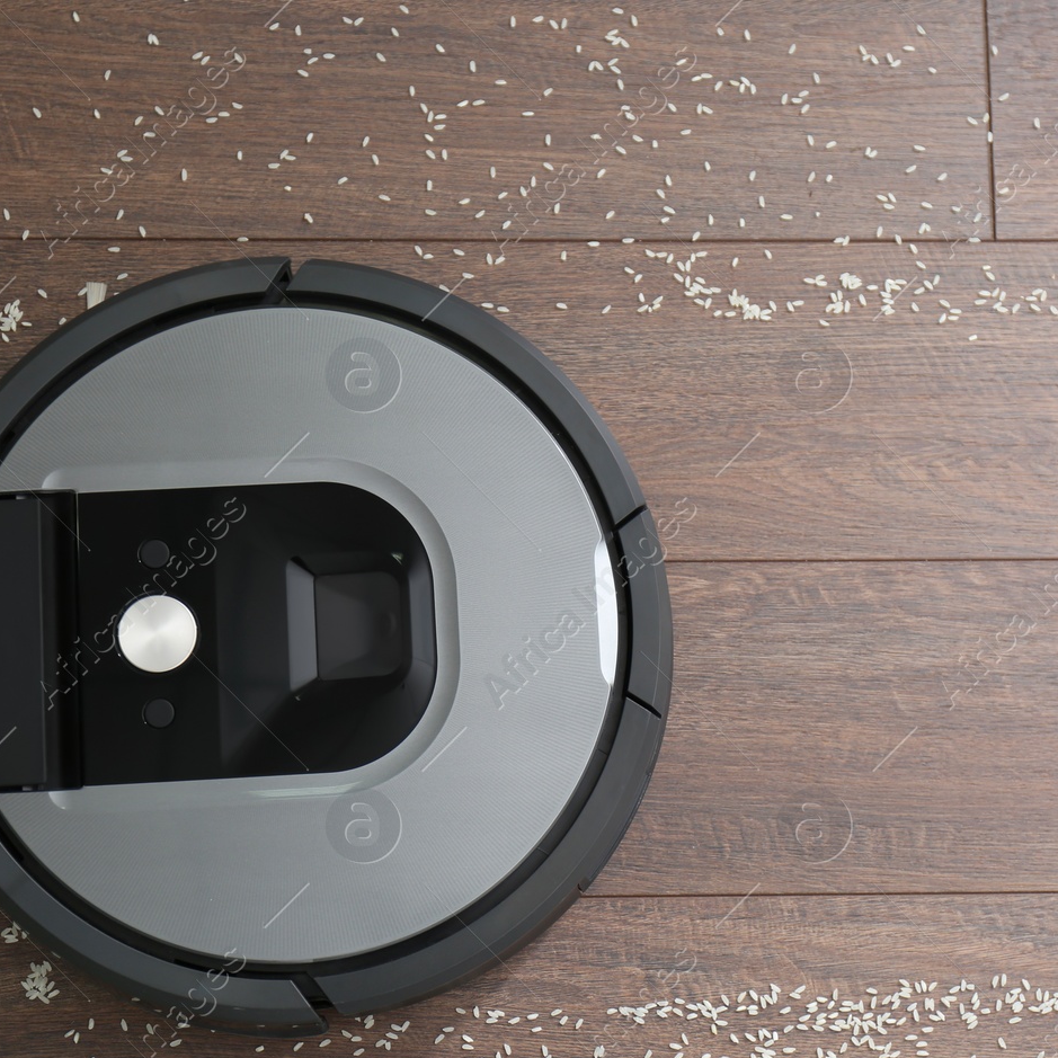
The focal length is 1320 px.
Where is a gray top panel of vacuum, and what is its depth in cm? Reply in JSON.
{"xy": [481, 610], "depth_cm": 60.2}
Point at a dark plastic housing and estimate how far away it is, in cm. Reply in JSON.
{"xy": [345, 664], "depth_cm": 59.5}
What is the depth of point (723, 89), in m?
0.68
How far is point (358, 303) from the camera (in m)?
0.63
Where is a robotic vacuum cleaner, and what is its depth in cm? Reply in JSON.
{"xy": [285, 642], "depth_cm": 59.0}
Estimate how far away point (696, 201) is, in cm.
67.1
